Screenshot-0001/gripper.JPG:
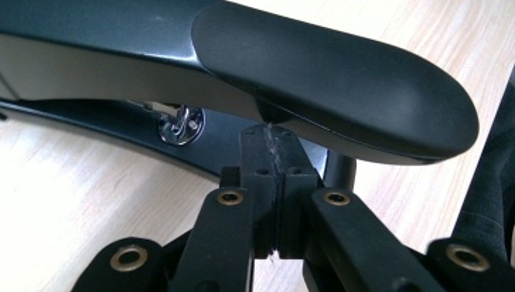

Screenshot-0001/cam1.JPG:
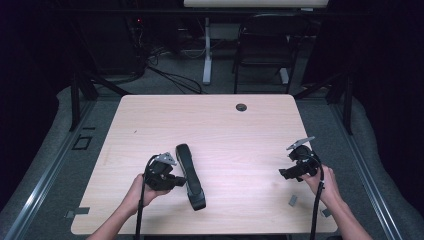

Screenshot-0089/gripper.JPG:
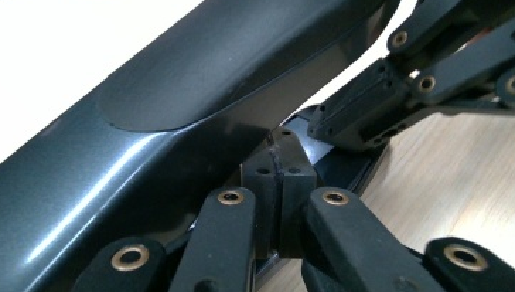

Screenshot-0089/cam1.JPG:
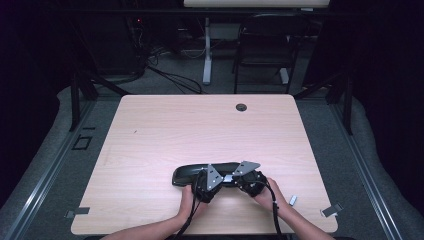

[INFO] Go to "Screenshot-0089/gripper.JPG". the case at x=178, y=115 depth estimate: 6.0 centimetres.
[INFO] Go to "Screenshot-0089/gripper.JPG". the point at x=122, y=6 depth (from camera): 29.5 centimetres.
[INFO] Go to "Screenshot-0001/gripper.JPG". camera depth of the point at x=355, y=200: 7.7 centimetres.
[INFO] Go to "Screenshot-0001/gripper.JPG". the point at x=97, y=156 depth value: 15.9 centimetres.
